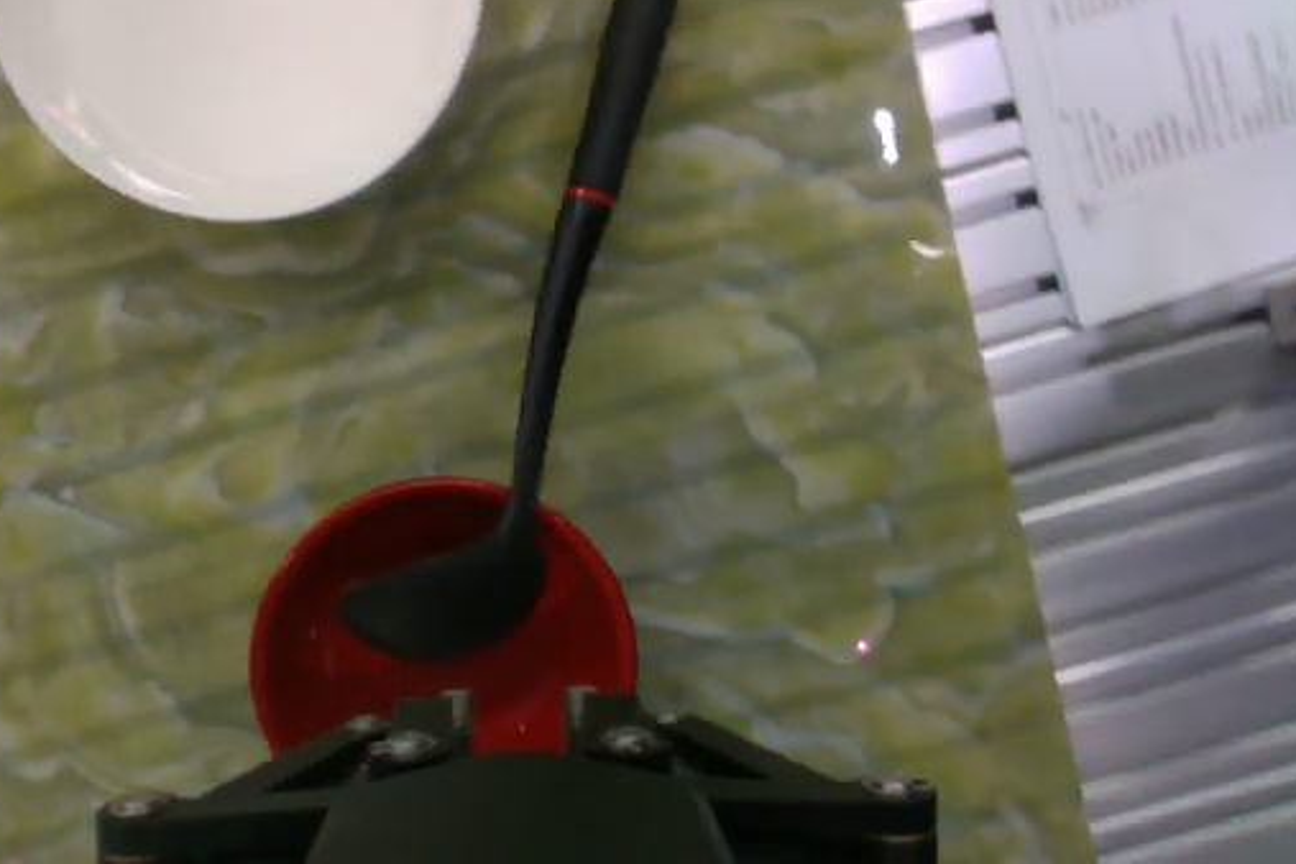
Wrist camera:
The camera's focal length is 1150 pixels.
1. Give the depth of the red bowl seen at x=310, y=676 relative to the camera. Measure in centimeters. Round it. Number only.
52
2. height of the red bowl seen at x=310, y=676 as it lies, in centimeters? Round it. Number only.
5
